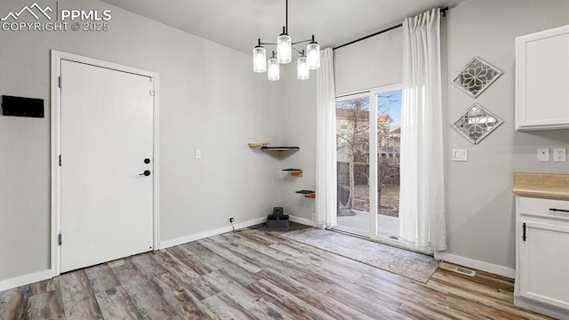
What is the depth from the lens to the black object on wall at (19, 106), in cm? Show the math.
Edges: (1, 105), (44, 108)
True size across the view ≈ 40.2 cm
Size in the image = √((44 - 1)² + (108 - 105)²) = 43 px
Focal length ≈ 250 px
Distance = focal length · true size / size in the image = 250 · 40.2 / 43 = 233.7 cm
